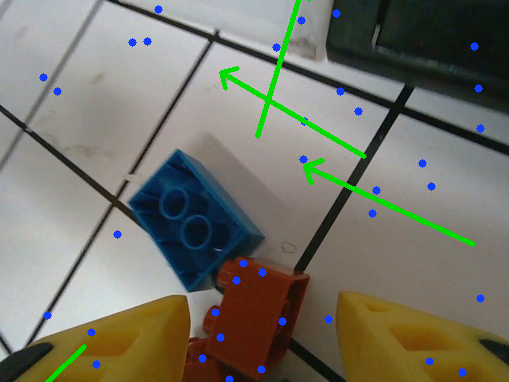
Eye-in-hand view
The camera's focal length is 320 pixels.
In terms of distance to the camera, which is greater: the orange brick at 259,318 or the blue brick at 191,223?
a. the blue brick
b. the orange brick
a. the blue brick
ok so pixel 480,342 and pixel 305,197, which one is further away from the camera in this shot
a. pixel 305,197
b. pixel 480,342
a. pixel 305,197
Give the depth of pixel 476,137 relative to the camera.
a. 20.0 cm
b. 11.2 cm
b. 11.2 cm
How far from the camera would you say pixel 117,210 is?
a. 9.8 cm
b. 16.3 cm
b. 16.3 cm
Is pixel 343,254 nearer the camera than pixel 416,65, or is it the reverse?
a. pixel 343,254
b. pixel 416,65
b. pixel 416,65
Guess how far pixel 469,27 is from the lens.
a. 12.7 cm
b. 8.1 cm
b. 8.1 cm
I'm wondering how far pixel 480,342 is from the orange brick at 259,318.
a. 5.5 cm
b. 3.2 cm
a. 5.5 cm
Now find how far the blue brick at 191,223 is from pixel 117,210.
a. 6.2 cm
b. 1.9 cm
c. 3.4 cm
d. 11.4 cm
a. 6.2 cm
